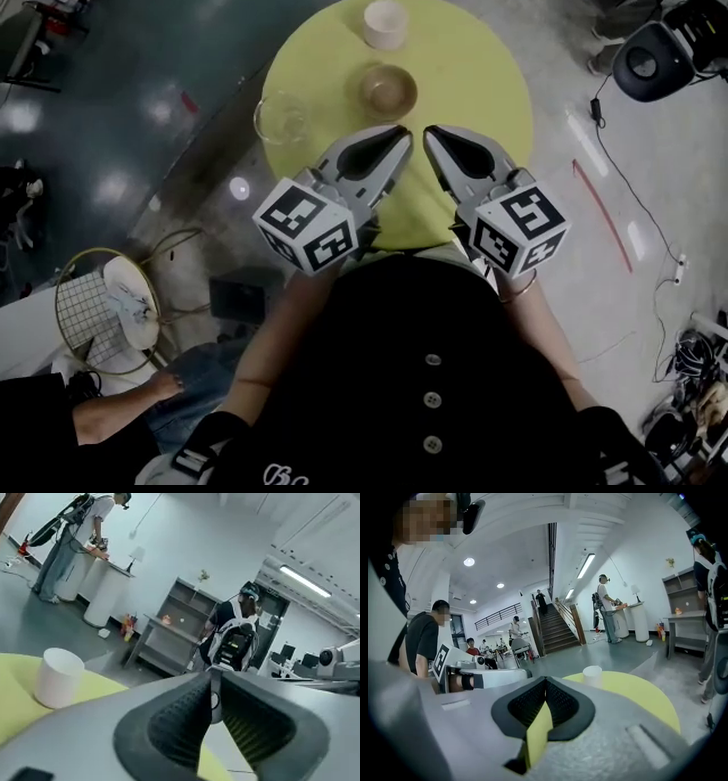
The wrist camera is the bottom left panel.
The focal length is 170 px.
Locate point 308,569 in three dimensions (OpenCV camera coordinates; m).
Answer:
(2.528, -1.222, 2.546)

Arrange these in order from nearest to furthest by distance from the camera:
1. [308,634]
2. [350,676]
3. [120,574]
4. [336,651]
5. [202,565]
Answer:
1. [350,676]
2. [336,651]
3. [120,574]
4. [202,565]
5. [308,634]

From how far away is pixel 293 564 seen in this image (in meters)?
2.569

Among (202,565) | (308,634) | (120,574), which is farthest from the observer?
(308,634)

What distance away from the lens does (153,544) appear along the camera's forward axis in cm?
218.2

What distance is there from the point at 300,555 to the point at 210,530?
5.981ft

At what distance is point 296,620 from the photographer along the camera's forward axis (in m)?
3.797

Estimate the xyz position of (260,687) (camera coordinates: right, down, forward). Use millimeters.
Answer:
(42, 29, 86)

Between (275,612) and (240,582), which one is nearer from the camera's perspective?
(240,582)

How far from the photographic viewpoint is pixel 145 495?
2.106 meters

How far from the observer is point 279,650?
4.003 meters

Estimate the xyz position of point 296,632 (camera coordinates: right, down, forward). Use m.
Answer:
(3.010, 0.018, 3.841)

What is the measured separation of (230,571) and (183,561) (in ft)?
2.198

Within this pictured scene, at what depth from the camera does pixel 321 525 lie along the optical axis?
1413 millimetres

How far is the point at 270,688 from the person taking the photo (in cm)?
8.4

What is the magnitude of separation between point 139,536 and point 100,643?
62.92 inches

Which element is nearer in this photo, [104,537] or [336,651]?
[336,651]

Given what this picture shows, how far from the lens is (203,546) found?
210.0 centimetres

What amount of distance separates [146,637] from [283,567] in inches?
97.62

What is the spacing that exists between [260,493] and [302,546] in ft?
3.981

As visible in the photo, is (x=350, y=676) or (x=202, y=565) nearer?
(x=350, y=676)

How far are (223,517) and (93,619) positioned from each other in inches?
88.20

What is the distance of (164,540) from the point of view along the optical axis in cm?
215.6
